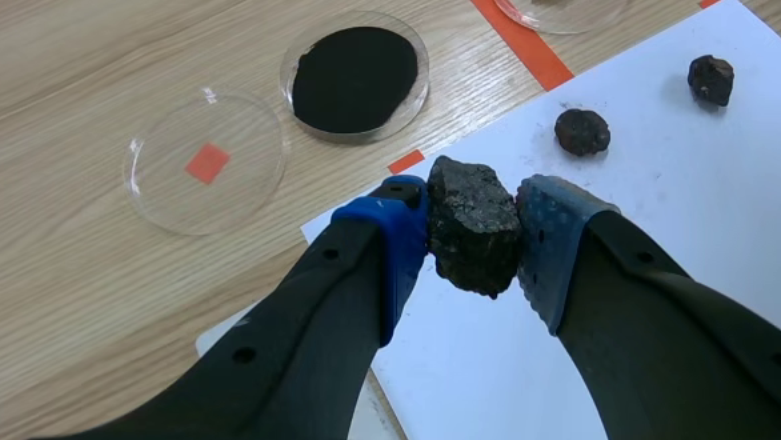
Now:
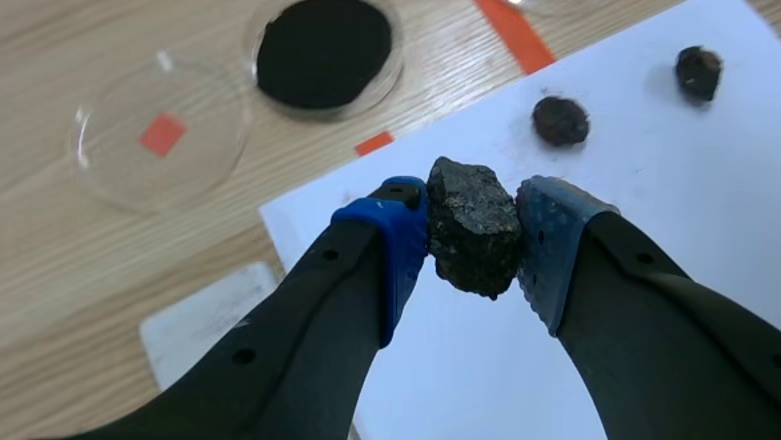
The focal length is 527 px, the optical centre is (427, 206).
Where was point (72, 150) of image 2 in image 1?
[126, 180]
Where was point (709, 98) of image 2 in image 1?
[724, 103]
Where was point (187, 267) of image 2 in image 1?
[236, 284]
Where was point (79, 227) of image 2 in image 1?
[135, 251]
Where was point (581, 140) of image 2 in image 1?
[603, 149]
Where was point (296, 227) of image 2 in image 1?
hidden
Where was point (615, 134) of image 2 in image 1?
[634, 142]
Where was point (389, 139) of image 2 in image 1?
[420, 157]
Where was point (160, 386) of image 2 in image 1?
hidden
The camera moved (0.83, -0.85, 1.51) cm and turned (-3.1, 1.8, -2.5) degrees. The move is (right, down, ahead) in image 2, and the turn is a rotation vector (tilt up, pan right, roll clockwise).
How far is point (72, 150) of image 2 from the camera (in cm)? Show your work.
In image 1: (126, 180)
Lens distortion: small
With the camera's turn undone = (126, 180) rotated by (3.1, -1.8, 2.5) degrees = (104, 137)
Shift in x = 104 − 72 = 32 px
Pixels from centre = 104 − 427 = -323 px
Depth = (focal length × move right − pixels from centre × move ahead) ÷ shift = (527 × 0.83 − (-323) × 1.51) ÷ 32 = (437.41 − (-487.73)) ÷ 32 = 925.14 ÷ 32 = 28.9 cm
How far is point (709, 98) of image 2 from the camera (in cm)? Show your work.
In image 1: (724, 103)
Lens distortion: small
With the camera's turn undone = (724, 103) rotated by (3.1, -1.8, 2.5) degrees = (711, 88)
Shift in y = 88 − 98 = -10 px
Pixels from centre = 88 − 206 = -118 px
Depth = (focal length × move down − pixels from centre × move ahead) ÷ shift = (527 × (-0.85) − (-118) × 1.51) ÷ (-10) = (-447.95 − (-178.18)) ÷ (-10) = -269.77 ÷ (-10) = 27.0 cm
